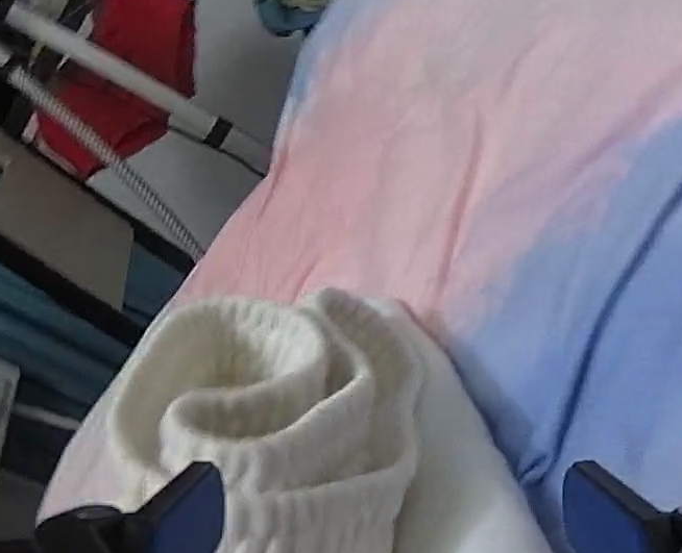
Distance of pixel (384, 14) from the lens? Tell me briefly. Roughly 0.561 meters from the viewpoint.
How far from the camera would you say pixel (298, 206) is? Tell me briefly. About 0.601 meters from the camera.
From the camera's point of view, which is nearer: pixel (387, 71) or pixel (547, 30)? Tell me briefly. Pixel (547, 30) is closer to the camera.
